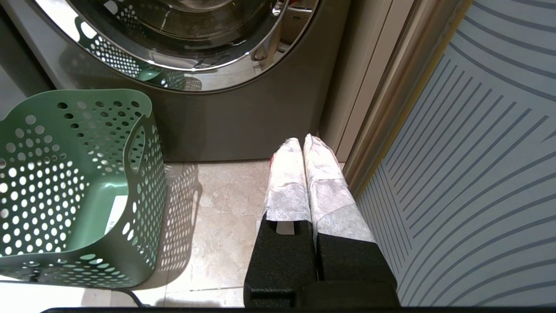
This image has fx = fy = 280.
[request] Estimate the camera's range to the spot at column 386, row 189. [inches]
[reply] 15.5 in
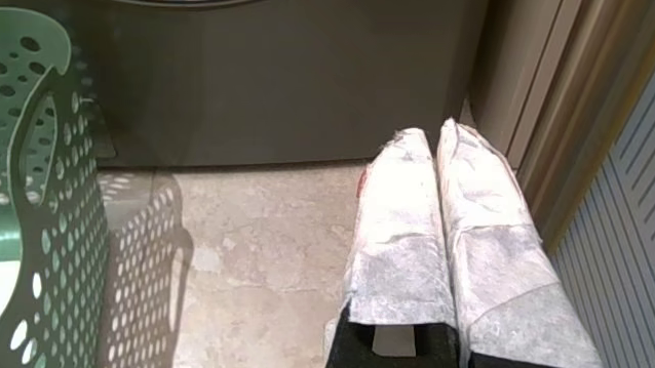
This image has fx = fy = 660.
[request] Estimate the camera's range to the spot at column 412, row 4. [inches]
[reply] 27.9 in
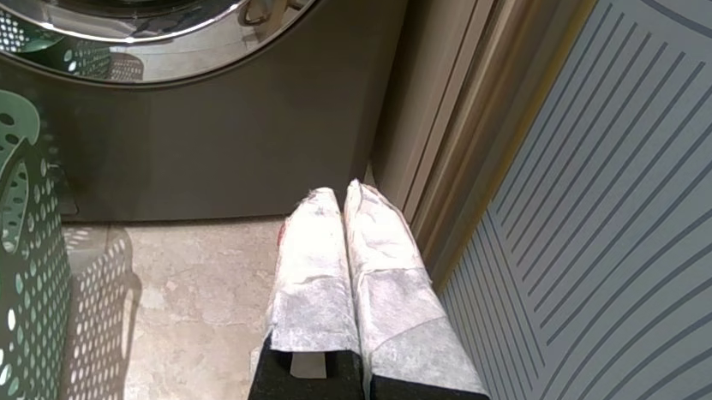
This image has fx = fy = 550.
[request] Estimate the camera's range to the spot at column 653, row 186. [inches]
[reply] 10.9 in
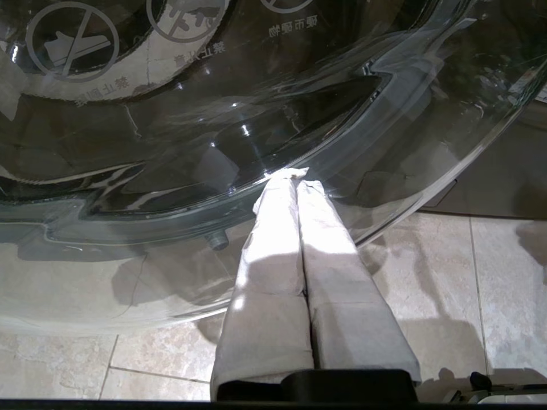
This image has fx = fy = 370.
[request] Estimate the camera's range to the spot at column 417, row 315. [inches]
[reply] 27.8 in
